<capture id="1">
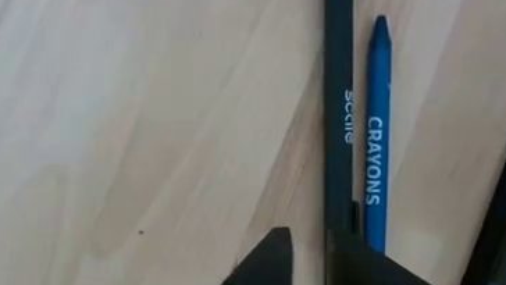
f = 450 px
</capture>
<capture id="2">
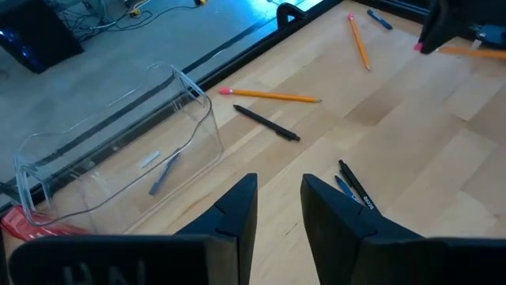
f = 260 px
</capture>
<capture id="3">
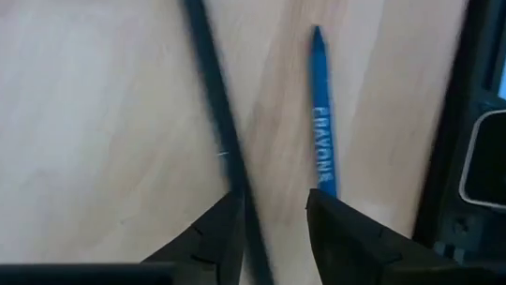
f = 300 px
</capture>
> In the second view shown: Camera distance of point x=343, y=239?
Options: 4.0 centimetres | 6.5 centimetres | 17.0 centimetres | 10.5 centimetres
6.5 centimetres
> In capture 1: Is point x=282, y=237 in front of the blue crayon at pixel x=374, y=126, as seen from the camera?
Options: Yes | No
Yes
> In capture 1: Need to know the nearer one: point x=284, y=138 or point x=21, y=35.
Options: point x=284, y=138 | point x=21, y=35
point x=21, y=35
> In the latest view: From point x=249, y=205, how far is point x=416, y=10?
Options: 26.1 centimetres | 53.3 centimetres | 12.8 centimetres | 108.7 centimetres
12.8 centimetres
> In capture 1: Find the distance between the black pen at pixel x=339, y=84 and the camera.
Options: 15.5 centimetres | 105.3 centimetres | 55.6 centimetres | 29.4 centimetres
15.5 centimetres
